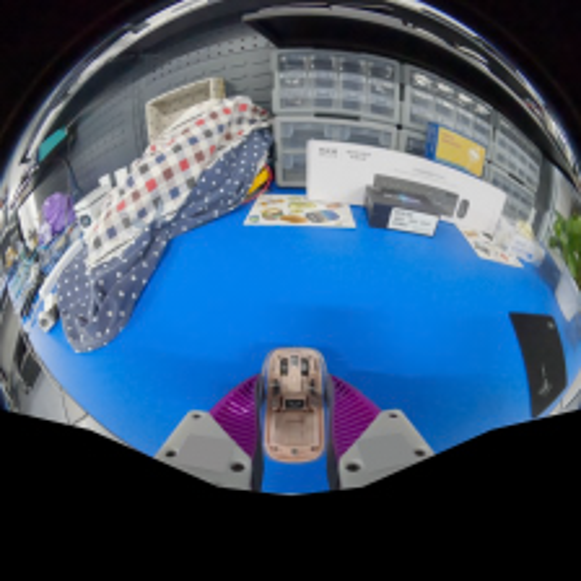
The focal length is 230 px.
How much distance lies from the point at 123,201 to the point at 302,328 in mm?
386

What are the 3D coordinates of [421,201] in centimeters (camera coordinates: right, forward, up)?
(27.5, 39.4, 18.7)

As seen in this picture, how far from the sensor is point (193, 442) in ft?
0.238

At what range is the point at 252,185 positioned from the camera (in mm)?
474

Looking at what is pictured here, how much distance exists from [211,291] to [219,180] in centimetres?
24.4

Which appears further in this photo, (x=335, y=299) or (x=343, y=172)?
(x=343, y=172)

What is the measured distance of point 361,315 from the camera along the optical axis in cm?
26.2

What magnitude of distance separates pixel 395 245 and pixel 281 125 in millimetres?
362

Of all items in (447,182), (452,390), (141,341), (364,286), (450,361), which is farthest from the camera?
(447,182)

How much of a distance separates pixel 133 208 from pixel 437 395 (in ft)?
1.728

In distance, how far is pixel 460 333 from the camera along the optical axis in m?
0.231

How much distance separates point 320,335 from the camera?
24.4cm

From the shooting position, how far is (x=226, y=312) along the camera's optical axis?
27.1 cm

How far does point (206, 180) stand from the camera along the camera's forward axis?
382 millimetres

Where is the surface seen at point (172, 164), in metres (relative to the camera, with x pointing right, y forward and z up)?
(-0.218, 0.326, 0.229)

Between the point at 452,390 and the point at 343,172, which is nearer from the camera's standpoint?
the point at 452,390

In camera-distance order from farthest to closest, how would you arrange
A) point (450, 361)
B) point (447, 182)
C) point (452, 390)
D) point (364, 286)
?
point (447, 182) > point (364, 286) > point (450, 361) > point (452, 390)

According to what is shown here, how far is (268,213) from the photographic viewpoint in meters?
0.445

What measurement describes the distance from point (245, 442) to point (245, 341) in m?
0.167

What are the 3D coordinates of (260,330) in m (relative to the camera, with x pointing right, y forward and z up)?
(-0.034, 0.252, -0.046)

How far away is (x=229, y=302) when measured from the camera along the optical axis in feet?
0.928

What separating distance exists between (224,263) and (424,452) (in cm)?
34.0

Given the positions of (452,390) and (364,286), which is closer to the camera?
(452,390)
